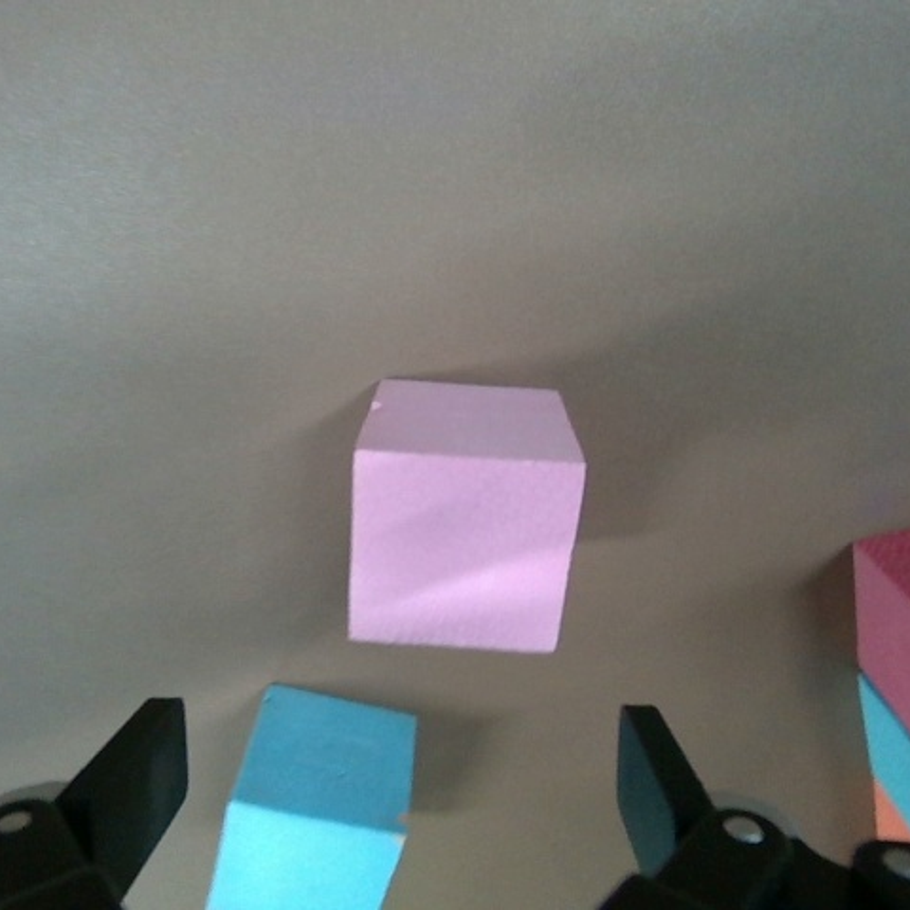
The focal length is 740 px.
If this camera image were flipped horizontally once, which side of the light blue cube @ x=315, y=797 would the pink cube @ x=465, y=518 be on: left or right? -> left
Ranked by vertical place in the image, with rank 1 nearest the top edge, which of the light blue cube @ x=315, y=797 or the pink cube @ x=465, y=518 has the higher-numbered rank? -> the light blue cube
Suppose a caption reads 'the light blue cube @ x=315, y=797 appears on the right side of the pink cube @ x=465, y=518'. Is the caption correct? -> no
